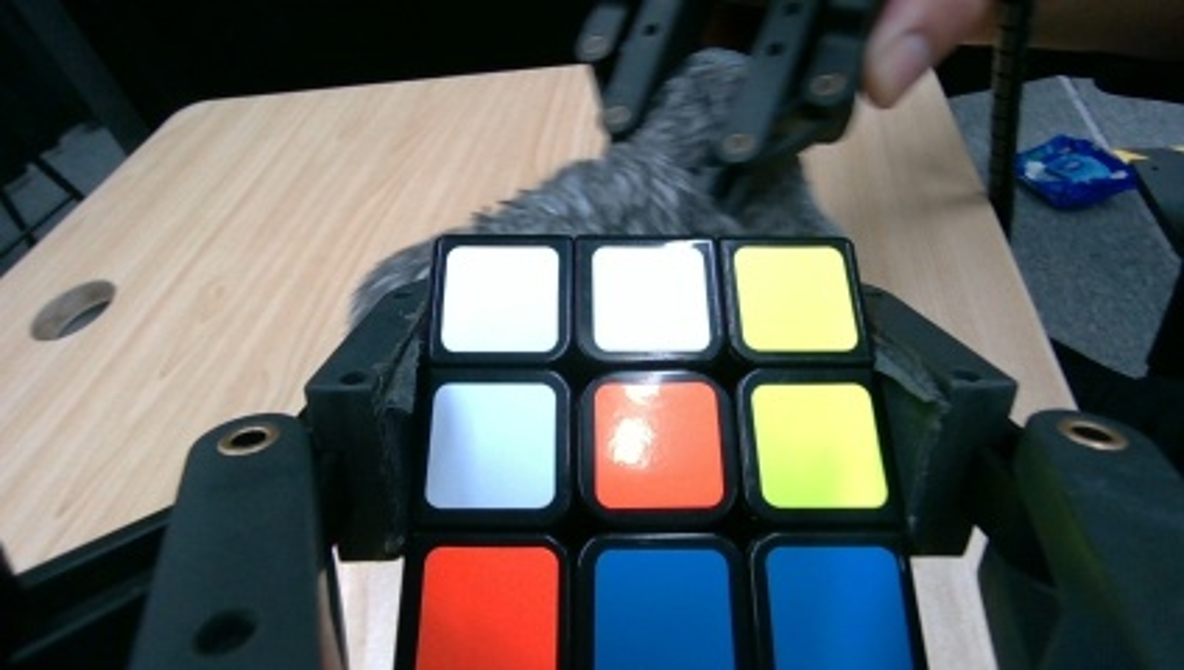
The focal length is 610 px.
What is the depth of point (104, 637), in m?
0.06
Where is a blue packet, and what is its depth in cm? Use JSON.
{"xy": [1068, 168], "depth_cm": 123.7}
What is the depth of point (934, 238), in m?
0.29
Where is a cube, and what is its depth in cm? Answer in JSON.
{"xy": [657, 448], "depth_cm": 8.2}
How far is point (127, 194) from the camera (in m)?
0.46
